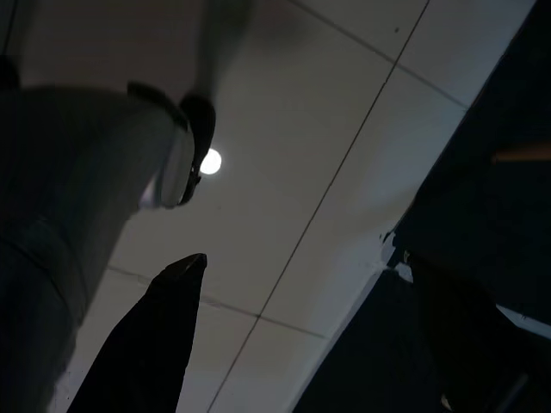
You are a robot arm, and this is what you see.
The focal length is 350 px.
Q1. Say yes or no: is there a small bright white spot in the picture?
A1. yes, there is

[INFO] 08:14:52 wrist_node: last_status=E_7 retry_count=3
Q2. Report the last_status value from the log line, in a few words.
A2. E_7

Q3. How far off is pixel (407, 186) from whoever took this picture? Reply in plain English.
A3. Pixel (407, 186) is at a depth of 64.6 cm.

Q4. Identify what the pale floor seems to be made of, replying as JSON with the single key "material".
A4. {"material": "ceramic tile"}

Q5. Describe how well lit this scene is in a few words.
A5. very dim, mostly in shadow

